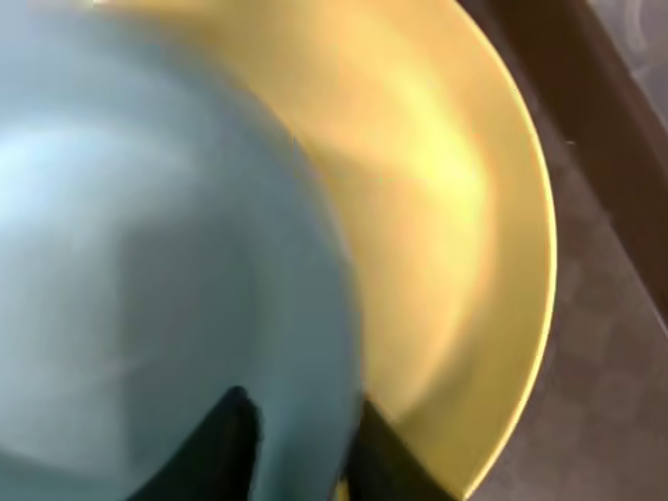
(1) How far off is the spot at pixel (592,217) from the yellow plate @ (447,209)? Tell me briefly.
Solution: Going straight from the yellow plate @ (447,209) to the spot at pixel (592,217) covers 4.5 cm.
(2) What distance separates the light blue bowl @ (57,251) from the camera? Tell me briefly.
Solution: The light blue bowl @ (57,251) sits 11.5 cm from the camera.
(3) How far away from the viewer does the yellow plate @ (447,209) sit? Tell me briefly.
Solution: Looking through the camera, the yellow plate @ (447,209) is about 12.1 cm away.
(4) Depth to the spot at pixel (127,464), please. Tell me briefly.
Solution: The distance between the lens and the spot at pixel (127,464) is 11.3 cm.
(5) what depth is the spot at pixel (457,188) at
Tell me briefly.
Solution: Looking through the camera, the spot at pixel (457,188) is about 12.0 cm away.
